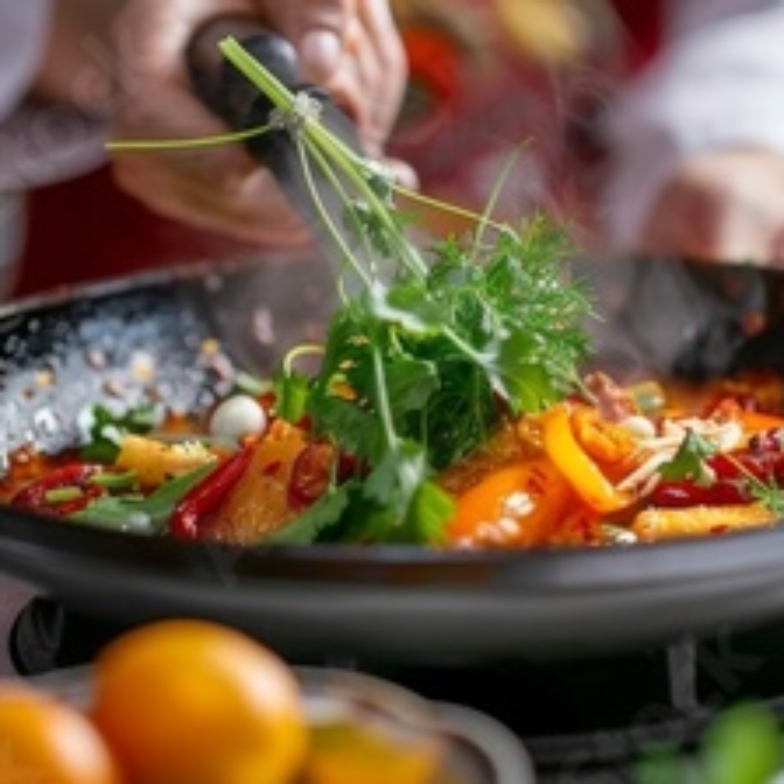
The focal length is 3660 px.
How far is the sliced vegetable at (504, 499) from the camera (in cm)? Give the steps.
Edge pixels: (454, 504), (575, 504)
Physical size: about 3.8 cm
Size in pixels = 575 - 454 = 121 px
Distance = focal length * physical size / size in pixels = 3660 * 3.8 / 121 = 114.9 cm
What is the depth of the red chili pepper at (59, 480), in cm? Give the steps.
Edge pixels: (13, 495), (99, 494)
Physical size: about 3.1 cm
Size in pixels = sqrt((99 - 13)^2 + (495 - 494)^2) = 86 px
Distance = focal length * physical size / size in pixels = 3660 * 3.1 / 86 = 131.9 cm
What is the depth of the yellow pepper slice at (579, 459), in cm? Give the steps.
Edge pixels: (545, 411), (613, 513)
Physical size: about 4.0 cm
Size in pixels = sqrt((613 - 545)^2 + (513 - 411)^2) = 123 px
Distance = focal length * physical size / size in pixels = 3660 * 4.0 / 123 = 119.0 cm
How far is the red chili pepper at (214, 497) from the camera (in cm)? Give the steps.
Edge pixels: (246, 445), (180, 537)
Physical size: about 3.8 cm
Size in pixels = sqrt((246 - 180)^2 + (537 - 445)^2) = 113 px
Distance = focal length * physical size / size in pixels = 3660 * 3.8 / 113 = 123.1 cm
